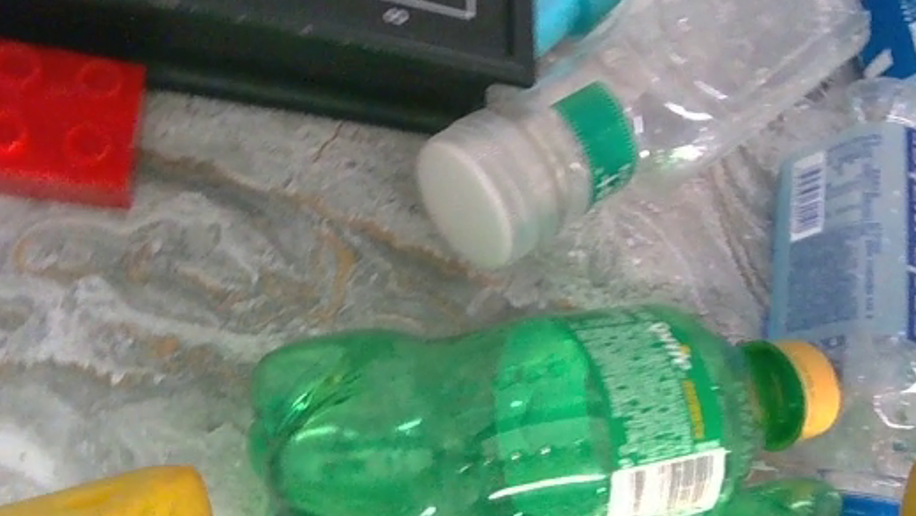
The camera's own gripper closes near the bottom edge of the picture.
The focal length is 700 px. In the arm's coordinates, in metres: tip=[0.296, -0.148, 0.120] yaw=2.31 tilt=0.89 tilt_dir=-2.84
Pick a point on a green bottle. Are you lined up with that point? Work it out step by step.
Green bottle: pixel (429, 469)
Going straight down, the gripper lands at: (429, 496)
Error right in the picture ≈ -0.001 m
Error up in the picture ≈ 0.005 m
Picture right, in the arm's axes = (cos(yaw), sin(yaw)) = (cos(2.31), sin(2.31)) = (-0.674, 0.739)
Picture up, in the arm's axes = (-sin(yaw), cos(yaw)) = (-0.739, -0.674)
Move = error right × picture right + error up × picture up = -0.001 × (-0.674, 0.739) + 0.005 × (-0.739, -0.674) = (-0.003, -0.004) m
New position = tip + move = (0.296, -0.148) + (-0.003, -0.004) = (0.293, -0.152) m
Length of the move = √((-0.003)² + (-0.004)²) = 0.005 m
Lined up (within 0.02 m)? 0.005 < 0.02, so yes
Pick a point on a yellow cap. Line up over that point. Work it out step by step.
Yellow cap: pixel (818, 373)
Going straight down, the gripper lands at: (429, 496)
Error right in the picture ≈ 0.118 m
Error up in the picture ≈ 0.033 m
Picture right, in the arm's axes = (cos(yaw), sin(yaw)) = (cos(2.31), sin(2.31)) = (-0.674, 0.739)
Picture up, in the arm's axes = (-sin(yaw), cos(yaw)) = (-0.739, -0.674)
Move = error right × picture right + error up × picture up = 0.118 × (-0.674, 0.739) + 0.033 × (-0.739, -0.674) = (-0.104, 0.065) m
New position = tip + move = (0.296, -0.148) + (-0.104, 0.065) = (0.192, -0.083) m
Length of the move = √((-0.104)² + 0.065²) = 0.123 m
Lined up before the move (within 0.02 m)? 0.123 ≥ 0.02, so no
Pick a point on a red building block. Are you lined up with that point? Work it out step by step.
Red building block: pixel (52, 112)
Going straight down, the gripper lands at: (429, 496)
Error right in the picture ≈ -0.084 m
Error up in the picture ≈ 0.080 m
Picture right, in the arm's axes = (cos(yaw), sin(yaw)) = (cos(2.31), sin(2.31)) = (-0.674, 0.739)
Picture up, in the arm's axes = (-sin(yaw), cos(yaw)) = (-0.739, -0.674)
Move = error right × picture right + error up × picture up = -0.084 × (-0.674, 0.739) + 0.080 × (-0.739, -0.674) = (-0.003, -0.116) m
New position = tip + move = (0.296, -0.148) + (-0.003, -0.116) = (0.293, -0.264) m
Length of the move = √((-0.003)² + (-0.116)²) = 0.116 m
Lined up (within 0.02 m)? 0.116 ≥ 0.02, so no
